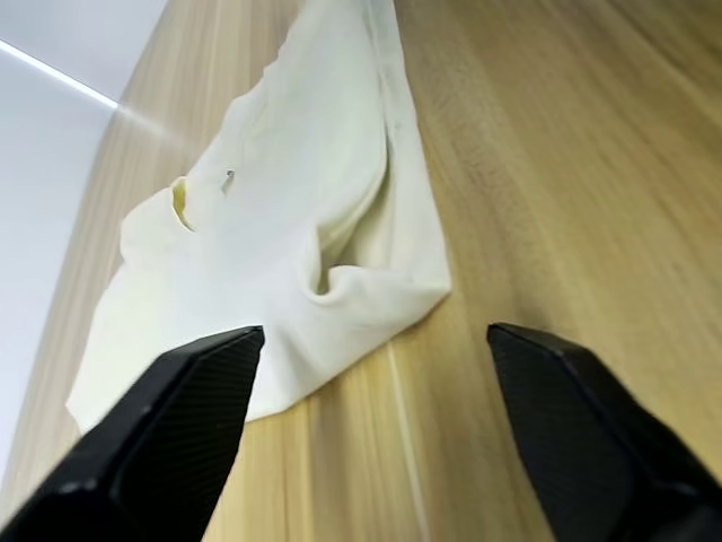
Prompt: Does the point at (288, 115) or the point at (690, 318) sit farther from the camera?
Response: The point at (288, 115).

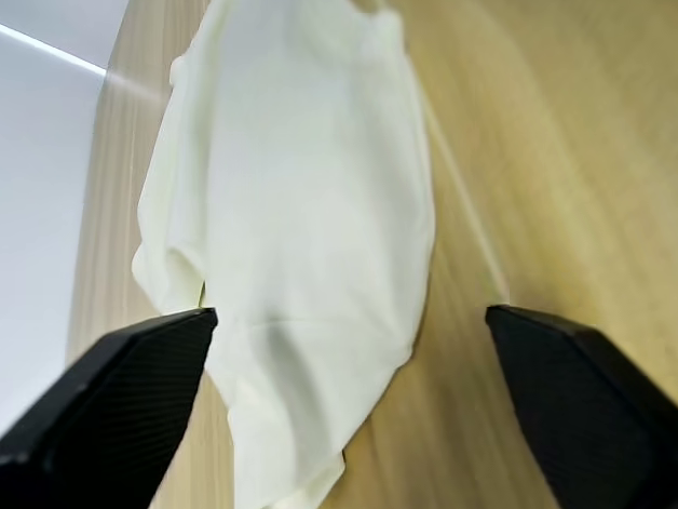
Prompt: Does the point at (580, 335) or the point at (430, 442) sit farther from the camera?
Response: The point at (430, 442).

